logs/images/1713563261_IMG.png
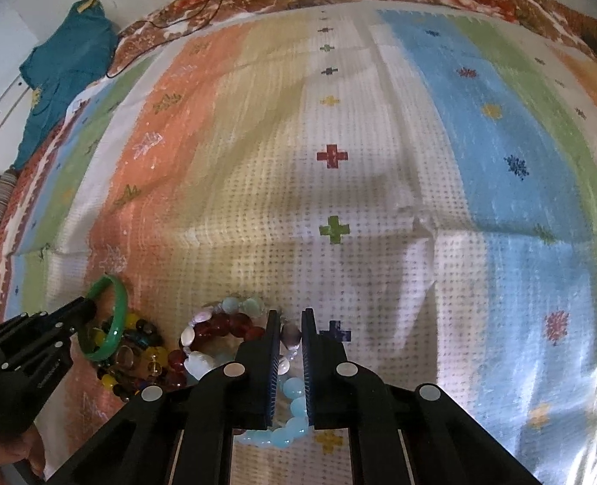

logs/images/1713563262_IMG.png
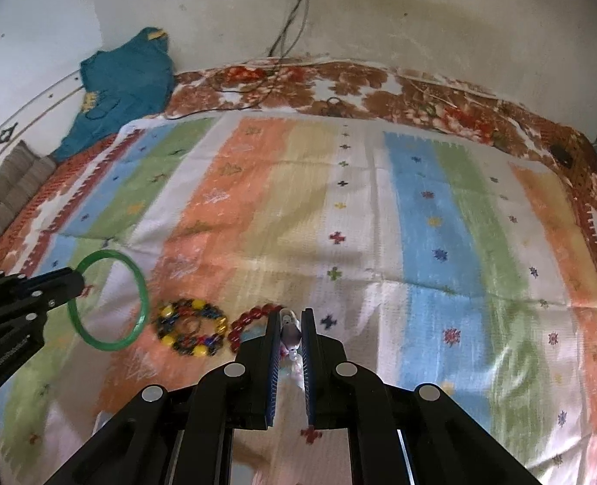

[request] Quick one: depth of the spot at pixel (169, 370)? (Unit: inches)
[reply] 9.1
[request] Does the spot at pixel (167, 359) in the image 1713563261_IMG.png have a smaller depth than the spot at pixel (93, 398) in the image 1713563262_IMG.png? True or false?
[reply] true
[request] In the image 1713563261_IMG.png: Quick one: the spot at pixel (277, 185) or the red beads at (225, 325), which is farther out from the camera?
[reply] spot at pixel (277, 185)
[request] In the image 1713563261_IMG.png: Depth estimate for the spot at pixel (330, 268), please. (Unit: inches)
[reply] 5.6
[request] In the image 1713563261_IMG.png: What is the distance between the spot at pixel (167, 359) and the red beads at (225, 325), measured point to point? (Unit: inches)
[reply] 2.0
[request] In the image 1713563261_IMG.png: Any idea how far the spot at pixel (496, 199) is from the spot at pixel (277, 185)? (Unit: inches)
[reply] 5.7
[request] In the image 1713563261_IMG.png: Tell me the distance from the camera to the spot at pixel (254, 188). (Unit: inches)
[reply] 6.8
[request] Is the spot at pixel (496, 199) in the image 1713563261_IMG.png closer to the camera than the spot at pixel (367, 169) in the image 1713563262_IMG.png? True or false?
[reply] true
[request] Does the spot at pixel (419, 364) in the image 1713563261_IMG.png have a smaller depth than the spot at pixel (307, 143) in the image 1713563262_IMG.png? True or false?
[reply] true
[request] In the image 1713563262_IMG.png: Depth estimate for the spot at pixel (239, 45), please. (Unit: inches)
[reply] 28.7
